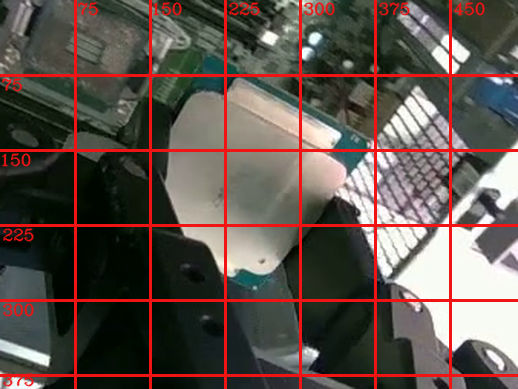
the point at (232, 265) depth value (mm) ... 156
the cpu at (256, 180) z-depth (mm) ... 144
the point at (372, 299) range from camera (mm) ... 123
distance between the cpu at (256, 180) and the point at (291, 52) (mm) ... 226
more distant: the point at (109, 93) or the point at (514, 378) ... point at (109, 93)
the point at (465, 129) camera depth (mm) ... 276
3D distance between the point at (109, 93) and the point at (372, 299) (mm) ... 268
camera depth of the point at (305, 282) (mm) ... 145
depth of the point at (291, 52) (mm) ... 355
